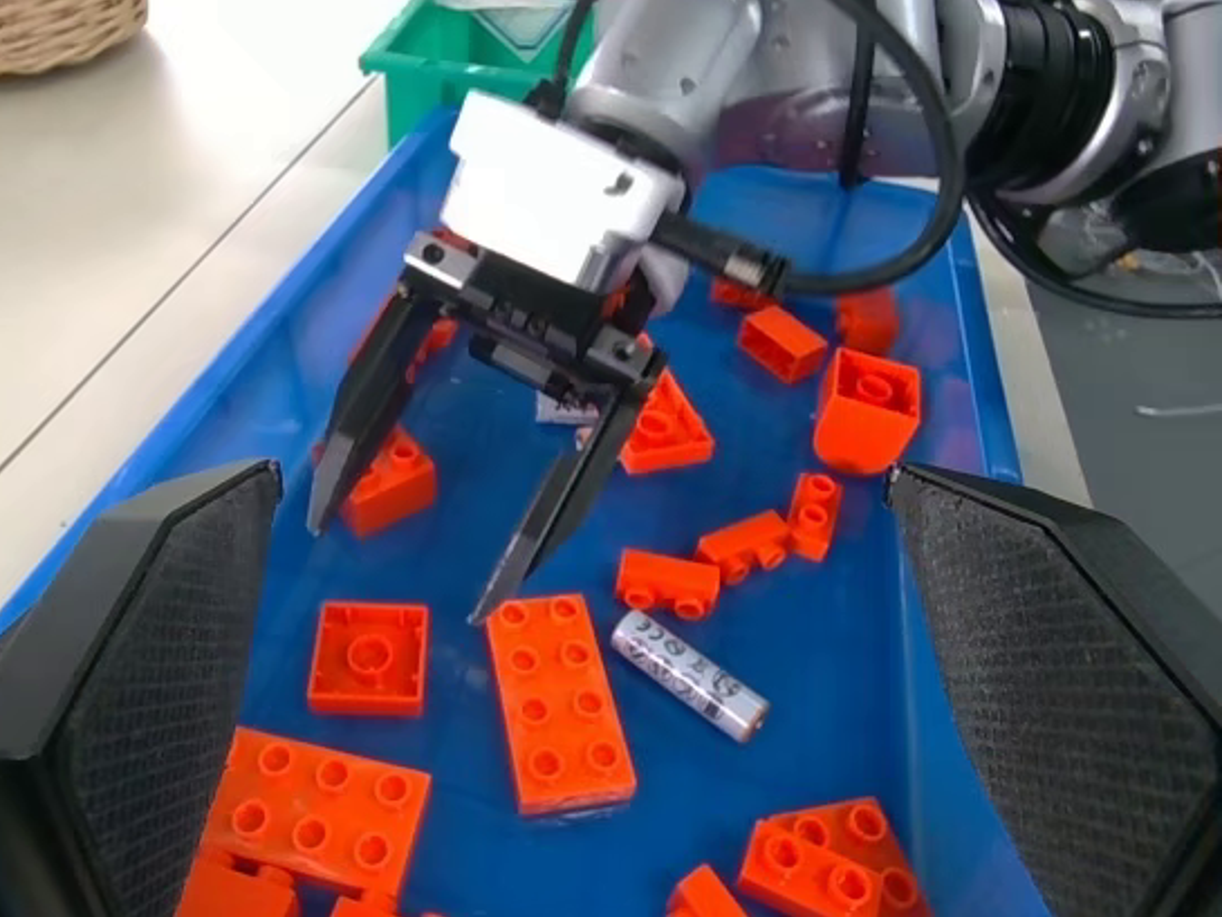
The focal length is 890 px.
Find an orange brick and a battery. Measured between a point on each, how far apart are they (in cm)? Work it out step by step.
Orange brick: pixel (557, 700), depth ≈ 23.6 cm
Battery: pixel (716, 693), depth ≈ 23.9 cm
Difference across the image ≈ 4.3 cm
Depth difference = 23.9 - 23.6 = 0.3 cm
Straight-line distance = √(difference across the image² + depth difference²) = √(4.3² + 0.3²) = 4.3 cm
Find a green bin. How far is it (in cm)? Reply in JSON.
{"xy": [463, 36], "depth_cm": 49.4}
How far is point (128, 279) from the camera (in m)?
0.39
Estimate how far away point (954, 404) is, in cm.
27.8
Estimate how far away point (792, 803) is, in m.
0.23
